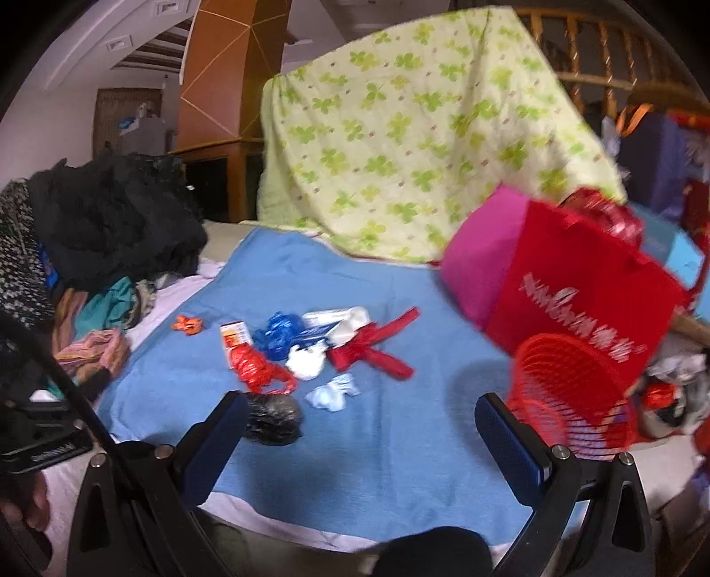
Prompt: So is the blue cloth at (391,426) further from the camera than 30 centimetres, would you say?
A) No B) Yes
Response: B

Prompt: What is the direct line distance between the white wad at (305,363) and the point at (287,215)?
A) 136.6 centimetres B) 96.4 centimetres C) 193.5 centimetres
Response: B

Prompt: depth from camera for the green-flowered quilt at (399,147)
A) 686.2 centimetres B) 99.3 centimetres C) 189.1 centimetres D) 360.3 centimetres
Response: B

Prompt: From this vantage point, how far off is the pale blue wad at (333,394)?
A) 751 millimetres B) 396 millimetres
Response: B

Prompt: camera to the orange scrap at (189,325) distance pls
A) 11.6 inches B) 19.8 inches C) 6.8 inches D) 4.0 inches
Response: B

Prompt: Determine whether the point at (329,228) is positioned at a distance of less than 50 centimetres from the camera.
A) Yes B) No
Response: B

